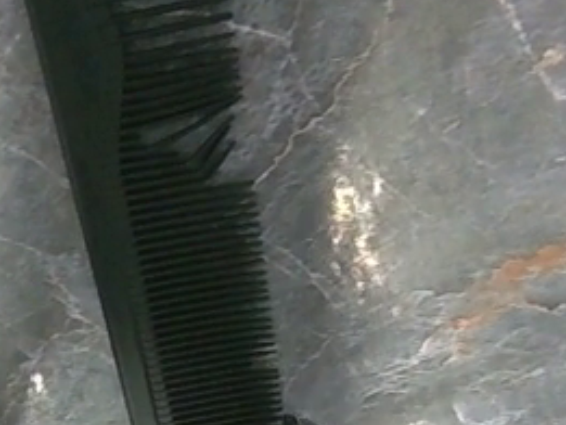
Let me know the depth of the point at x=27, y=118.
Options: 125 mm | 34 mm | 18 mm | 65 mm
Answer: 125 mm
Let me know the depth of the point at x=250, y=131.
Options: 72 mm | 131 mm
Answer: 131 mm
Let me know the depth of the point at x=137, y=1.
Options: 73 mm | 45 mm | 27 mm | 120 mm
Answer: 120 mm
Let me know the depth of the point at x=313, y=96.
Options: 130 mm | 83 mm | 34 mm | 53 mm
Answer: 130 mm
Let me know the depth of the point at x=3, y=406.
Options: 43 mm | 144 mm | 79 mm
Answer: 144 mm
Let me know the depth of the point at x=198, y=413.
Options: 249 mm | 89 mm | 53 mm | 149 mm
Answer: 149 mm
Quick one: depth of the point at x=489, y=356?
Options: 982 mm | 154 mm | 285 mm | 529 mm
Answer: 154 mm
